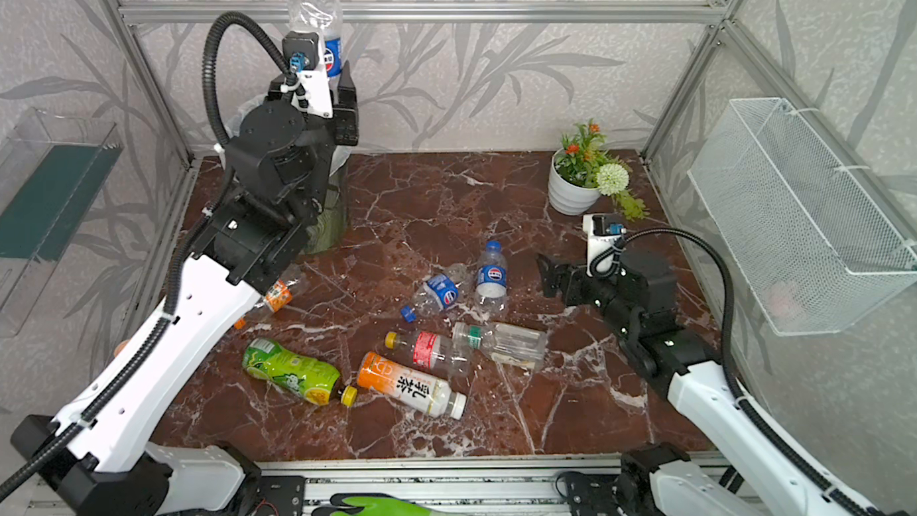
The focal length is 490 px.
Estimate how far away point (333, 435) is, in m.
0.818
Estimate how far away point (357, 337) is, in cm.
93.0
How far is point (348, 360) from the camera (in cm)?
89.7
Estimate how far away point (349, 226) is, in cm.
109.3
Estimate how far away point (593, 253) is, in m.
0.716
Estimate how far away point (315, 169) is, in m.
0.463
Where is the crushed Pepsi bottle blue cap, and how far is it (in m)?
(441, 291), 0.940 m
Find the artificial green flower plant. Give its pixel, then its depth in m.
(585, 156), 1.009 m
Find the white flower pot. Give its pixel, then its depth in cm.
(569, 197), 105.3 cm
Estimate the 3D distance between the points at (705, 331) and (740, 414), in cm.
50.2
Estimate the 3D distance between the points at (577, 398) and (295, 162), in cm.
70.4
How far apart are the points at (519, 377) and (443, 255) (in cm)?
28.7
